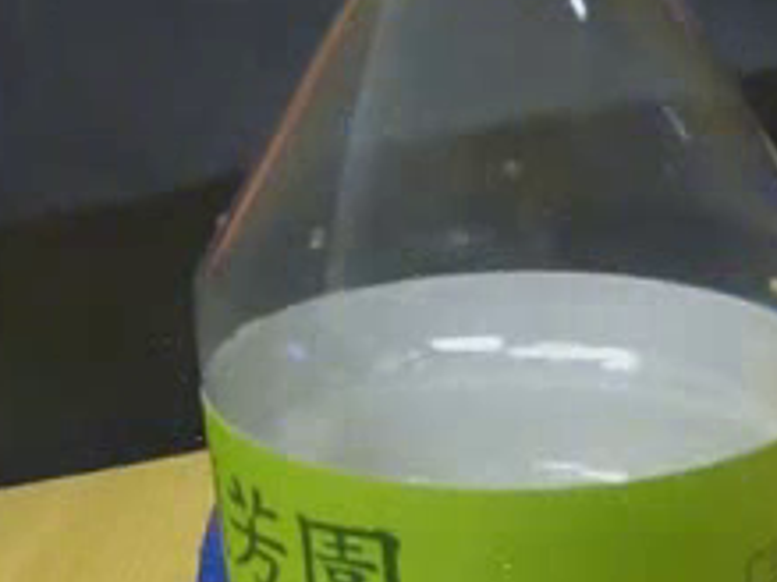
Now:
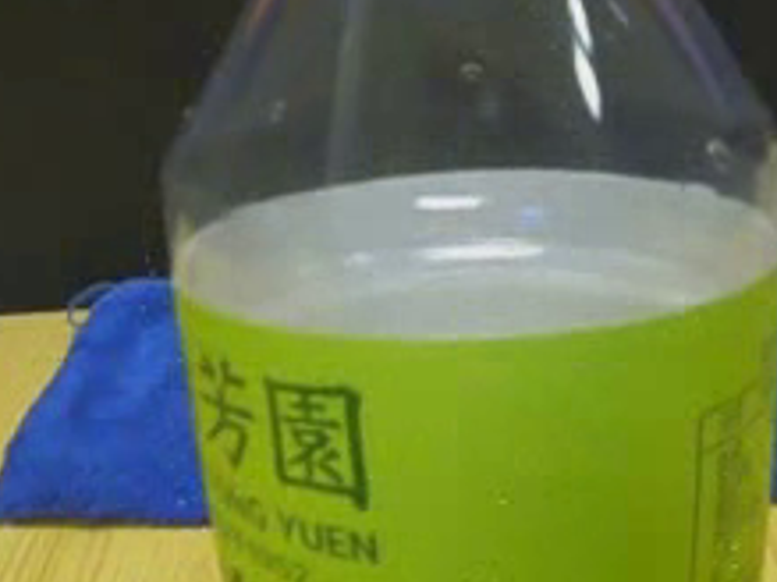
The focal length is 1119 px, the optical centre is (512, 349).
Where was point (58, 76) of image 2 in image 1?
[175, 268]
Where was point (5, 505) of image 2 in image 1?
out of view
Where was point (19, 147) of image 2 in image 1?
[155, 325]
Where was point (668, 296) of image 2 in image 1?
moved
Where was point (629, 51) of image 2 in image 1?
moved
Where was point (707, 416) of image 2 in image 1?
moved
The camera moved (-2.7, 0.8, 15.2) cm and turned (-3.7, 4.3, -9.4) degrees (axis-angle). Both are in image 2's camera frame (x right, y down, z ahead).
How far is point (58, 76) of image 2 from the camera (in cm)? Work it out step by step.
In image 1: (175, 268)
Lens distortion: too large to triangulate
Depth ≈ 44.1 cm
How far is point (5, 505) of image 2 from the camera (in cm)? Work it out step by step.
In image 1: out of view, so can't triangulate
Depth ≈ 30.1 cm
